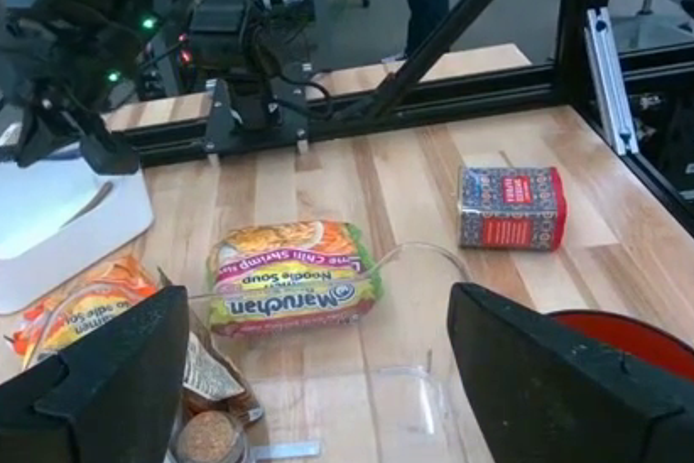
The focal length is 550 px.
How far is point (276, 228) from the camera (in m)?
0.476
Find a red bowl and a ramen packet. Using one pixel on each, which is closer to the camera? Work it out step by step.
Red bowl: at (639, 338), depth ≈ 30.8 cm
Ramen packet: at (294, 279), depth ≈ 42.4 cm
Depths: 30.8 < 42.4
Closer: red bowl
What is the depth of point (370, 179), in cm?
57.6
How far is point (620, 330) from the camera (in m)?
0.313
